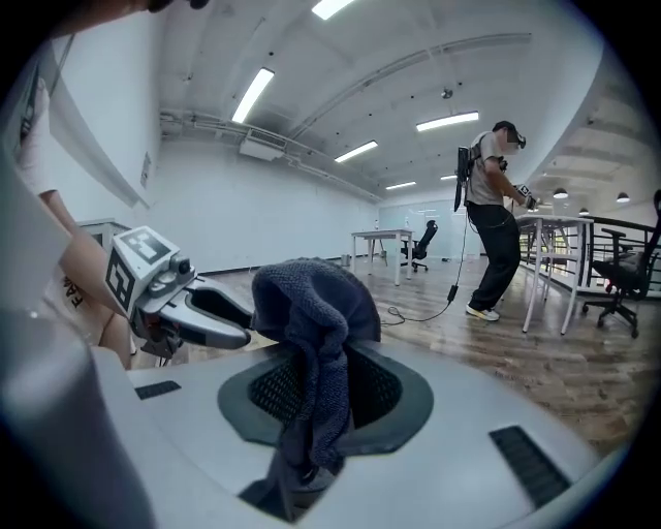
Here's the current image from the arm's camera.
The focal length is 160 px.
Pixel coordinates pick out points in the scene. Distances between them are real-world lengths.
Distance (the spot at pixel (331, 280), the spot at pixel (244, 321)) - 5.9in
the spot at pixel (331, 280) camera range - 3.6in
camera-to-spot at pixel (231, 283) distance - 83.6in
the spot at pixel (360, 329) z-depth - 3.8in
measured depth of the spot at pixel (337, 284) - 3.6in
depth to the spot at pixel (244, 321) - 6.8in
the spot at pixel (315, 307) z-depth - 3.2in
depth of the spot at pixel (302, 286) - 3.4in
